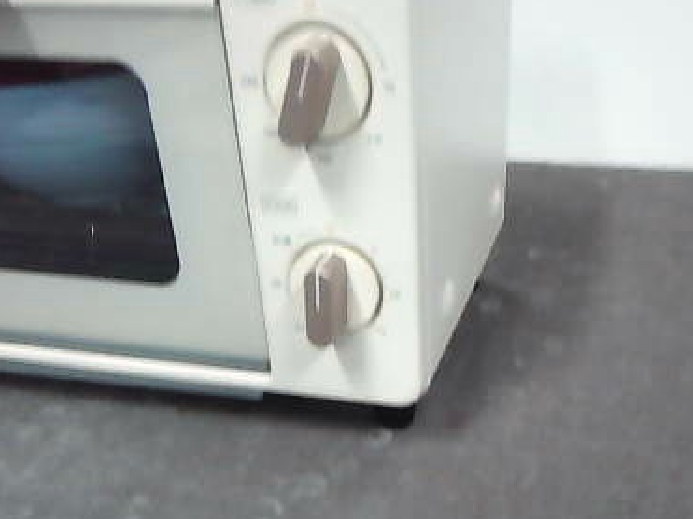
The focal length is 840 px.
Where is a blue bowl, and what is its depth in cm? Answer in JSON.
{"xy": [70, 142], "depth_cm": 31.9}
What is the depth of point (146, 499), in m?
0.332
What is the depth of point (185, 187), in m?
0.313
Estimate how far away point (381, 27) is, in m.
0.265
